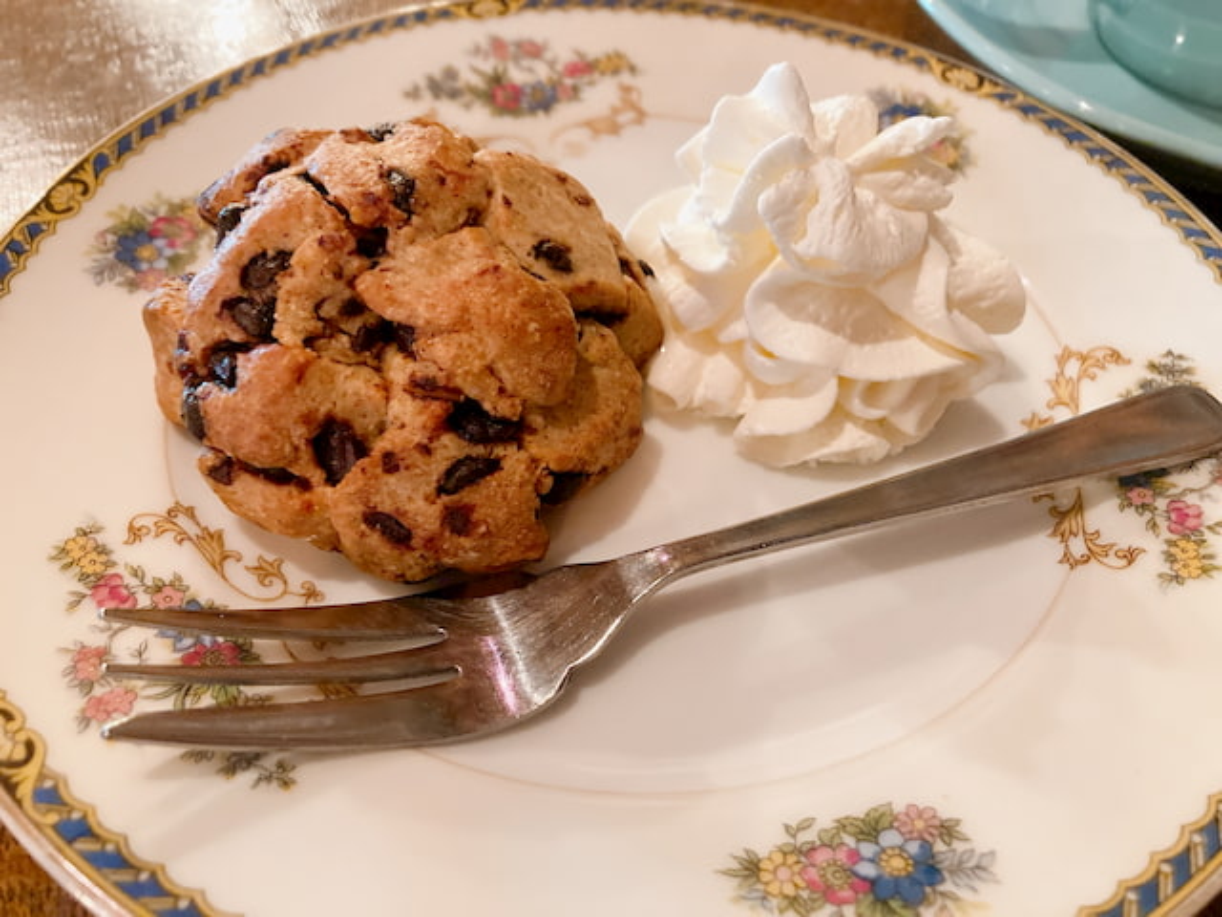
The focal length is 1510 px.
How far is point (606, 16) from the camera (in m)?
0.280
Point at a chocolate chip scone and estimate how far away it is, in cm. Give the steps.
Location: (405, 346)
Opposite edges: (146, 308), (638, 384)
Apparent size = sqrt((638 - 146)^2 + (384 - 308)^2) = 498 px
True size: about 6.5 cm
Depth = focal length * true size / apparent size = 1510 * 6.5 / 498 = 19.7 cm
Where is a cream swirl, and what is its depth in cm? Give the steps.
Location: (820, 277)
Opposite edges: (720, 102), (911, 442)
Apparent size = sqrt((911 - 720)^2 + (442 - 102)^2) = 390 px
True size: about 5.6 cm
Depth = focal length * true size / apparent size = 1510 * 5.6 / 390 = 21.7 cm
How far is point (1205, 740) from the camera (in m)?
0.186
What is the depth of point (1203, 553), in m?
0.205
